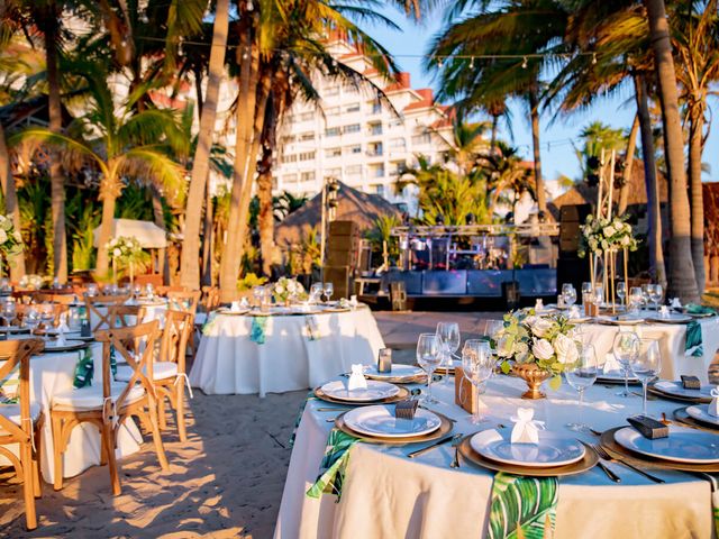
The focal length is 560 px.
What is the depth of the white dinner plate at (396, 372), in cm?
255.9
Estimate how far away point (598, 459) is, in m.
1.402
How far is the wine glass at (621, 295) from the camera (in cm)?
519.9
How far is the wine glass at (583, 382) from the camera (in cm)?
181.1
